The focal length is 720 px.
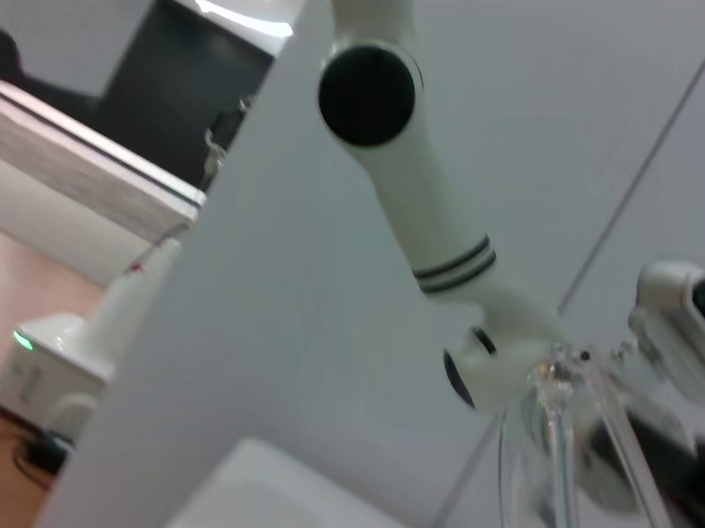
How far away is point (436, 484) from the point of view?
789mm

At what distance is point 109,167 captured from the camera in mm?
4954

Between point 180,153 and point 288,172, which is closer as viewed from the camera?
point 288,172

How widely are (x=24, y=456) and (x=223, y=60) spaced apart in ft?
10.550

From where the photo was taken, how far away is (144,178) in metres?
4.926

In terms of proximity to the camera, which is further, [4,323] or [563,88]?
[4,323]

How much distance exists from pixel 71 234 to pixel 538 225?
14.419ft

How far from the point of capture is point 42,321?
8.121 feet

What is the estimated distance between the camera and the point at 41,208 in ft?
15.770

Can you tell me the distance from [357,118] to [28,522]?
179.5 centimetres

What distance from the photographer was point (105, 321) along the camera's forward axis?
2.374 m

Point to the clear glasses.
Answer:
[553,455]

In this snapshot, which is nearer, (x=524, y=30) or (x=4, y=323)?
(x=524, y=30)

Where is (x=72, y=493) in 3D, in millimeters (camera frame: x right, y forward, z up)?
(-313, 824, -258)

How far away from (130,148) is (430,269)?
4653 millimetres

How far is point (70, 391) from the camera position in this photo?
2288 mm

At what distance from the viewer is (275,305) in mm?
798

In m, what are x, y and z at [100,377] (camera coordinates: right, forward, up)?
(-0.782, 2.276, -0.352)
